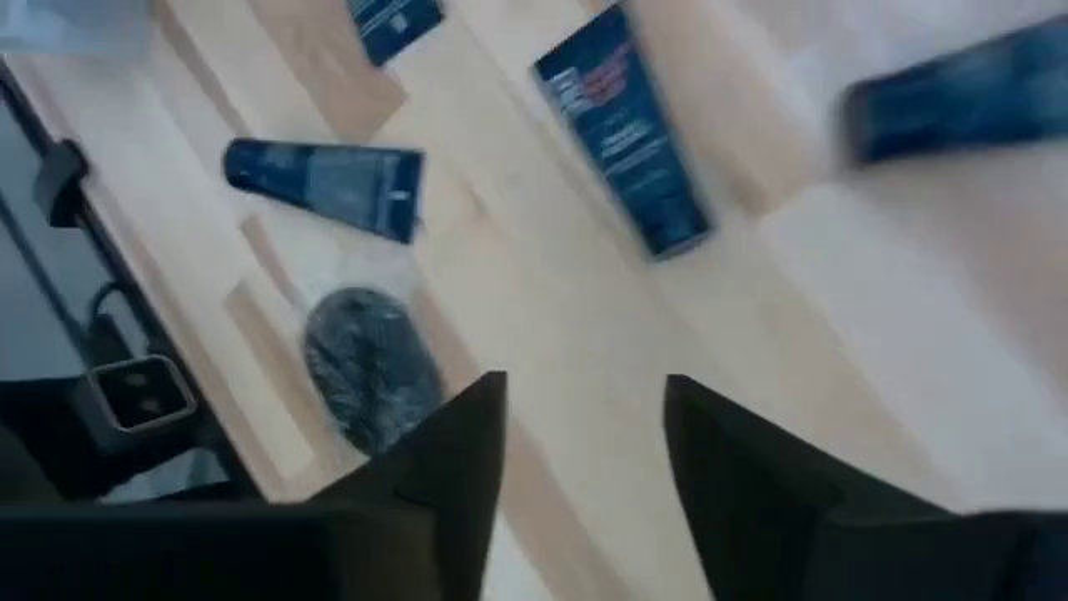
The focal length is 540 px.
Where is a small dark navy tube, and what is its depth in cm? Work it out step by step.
Position in the image: (591, 72)
Edge pixels: (590, 155), (666, 121)
Apparent size = √((666 − 590)² + (155 − 121)²) = 83 px
True size ≈ 3.2 cm
Depth = focal length × true size / apparent size = 540 × 3.2 / 83 = 20.8 cm
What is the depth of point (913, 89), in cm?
17.1
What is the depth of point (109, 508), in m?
0.036
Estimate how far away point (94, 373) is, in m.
0.308
